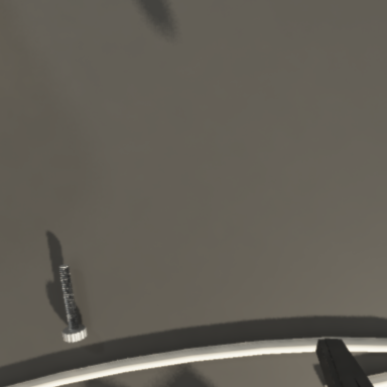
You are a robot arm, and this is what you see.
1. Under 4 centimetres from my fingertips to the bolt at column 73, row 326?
No.
